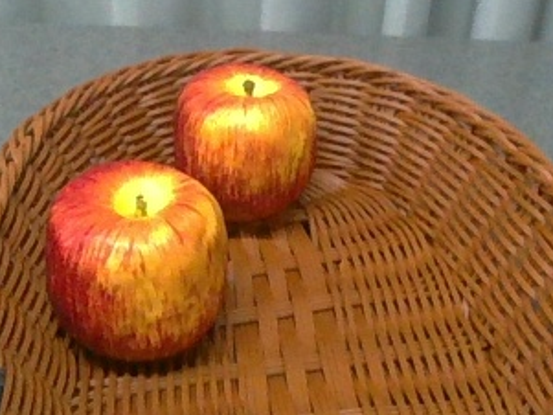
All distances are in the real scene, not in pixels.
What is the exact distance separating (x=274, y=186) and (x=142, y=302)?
10.0 centimetres

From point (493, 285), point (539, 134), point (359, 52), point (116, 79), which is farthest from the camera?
point (359, 52)

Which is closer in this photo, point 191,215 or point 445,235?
point 191,215

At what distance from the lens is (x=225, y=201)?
33.2 cm

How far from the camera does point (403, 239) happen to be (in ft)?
1.195

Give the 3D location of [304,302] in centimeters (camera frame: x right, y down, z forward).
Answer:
(1.1, 4.1, 32.3)

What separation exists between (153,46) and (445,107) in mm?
310

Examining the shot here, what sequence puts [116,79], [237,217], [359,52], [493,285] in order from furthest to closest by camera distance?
1. [359,52]
2. [116,79]
3. [237,217]
4. [493,285]

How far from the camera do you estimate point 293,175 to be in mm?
340

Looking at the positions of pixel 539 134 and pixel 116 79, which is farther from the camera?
pixel 539 134

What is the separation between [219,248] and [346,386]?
71 mm

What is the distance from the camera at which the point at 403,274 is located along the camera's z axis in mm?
344

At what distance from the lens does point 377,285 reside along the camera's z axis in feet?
1.105

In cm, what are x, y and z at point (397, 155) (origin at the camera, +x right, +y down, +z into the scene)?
(6.3, -2.8, 39.0)

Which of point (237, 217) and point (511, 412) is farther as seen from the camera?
point (237, 217)

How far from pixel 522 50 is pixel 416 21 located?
3.72 inches

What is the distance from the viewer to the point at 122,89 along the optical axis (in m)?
0.381

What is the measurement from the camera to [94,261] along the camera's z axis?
0.253 m

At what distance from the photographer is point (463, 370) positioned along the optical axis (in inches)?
11.60

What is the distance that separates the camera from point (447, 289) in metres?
0.337

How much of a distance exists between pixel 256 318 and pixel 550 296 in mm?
116

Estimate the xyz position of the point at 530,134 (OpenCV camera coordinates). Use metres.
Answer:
(0.170, -0.049, 0.505)

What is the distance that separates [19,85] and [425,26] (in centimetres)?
36.4
